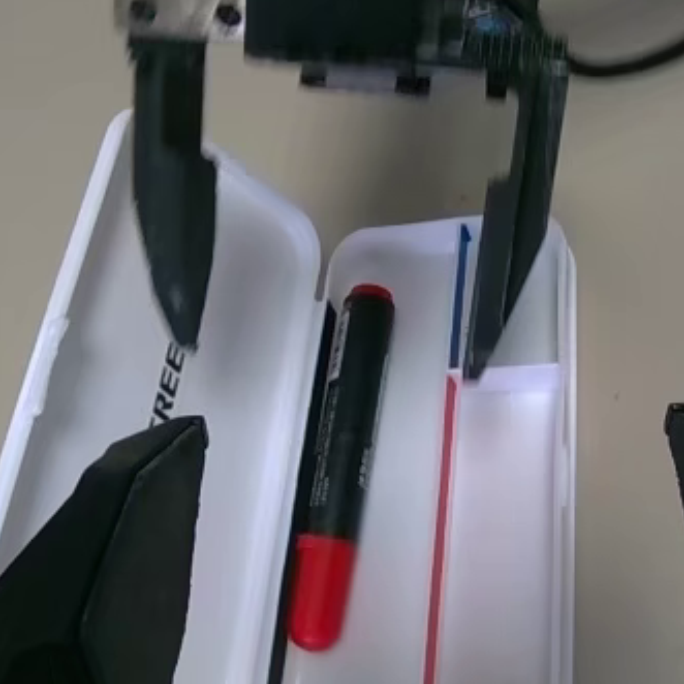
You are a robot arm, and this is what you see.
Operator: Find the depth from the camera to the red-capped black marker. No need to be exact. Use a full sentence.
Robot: The distance from the camera to the red-capped black marker comes out to 10 in.
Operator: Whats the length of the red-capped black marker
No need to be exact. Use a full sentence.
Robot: From one end to the other, the red-capped black marker is roughly 5 in.
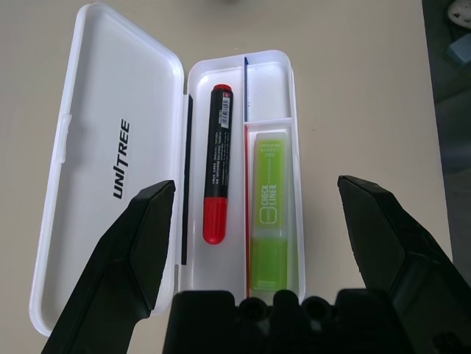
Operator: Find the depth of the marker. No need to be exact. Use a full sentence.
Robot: The distance from the camera to the marker comes out to 9 in.
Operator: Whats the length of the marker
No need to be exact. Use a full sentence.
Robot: From one end to the other, the marker is roughly 5 in.
